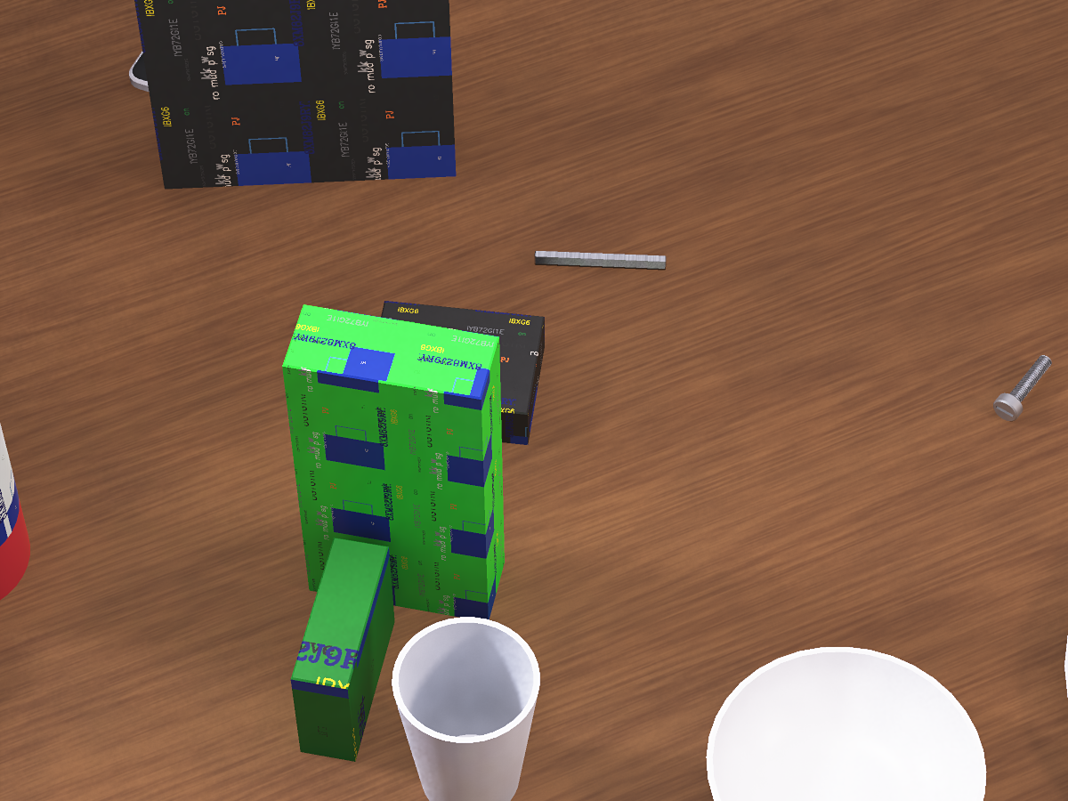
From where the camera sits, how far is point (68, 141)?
1.684 meters

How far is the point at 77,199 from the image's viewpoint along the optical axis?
1.656 meters

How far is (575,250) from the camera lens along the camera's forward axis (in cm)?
163.0

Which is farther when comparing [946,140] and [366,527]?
[946,140]

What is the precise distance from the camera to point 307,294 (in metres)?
1.611

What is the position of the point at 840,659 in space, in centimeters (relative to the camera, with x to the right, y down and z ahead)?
(15.2, 12.9, 142.0)

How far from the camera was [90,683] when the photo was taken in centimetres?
145.4

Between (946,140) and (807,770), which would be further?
(946,140)

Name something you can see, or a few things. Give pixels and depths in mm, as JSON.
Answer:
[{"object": "cup", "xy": [467, 700], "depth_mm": 1411}]

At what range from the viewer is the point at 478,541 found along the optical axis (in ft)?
4.653

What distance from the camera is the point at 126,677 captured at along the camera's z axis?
1.456 m

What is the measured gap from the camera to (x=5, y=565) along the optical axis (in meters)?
1.472

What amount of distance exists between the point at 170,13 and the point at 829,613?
0.479m

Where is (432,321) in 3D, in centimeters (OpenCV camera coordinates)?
(-5.5, -4.3, 156.1)

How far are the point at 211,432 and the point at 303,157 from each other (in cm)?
18.7

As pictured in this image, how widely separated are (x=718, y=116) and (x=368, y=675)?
45.2 centimetres

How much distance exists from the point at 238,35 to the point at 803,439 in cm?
37.9

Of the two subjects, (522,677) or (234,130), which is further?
(234,130)
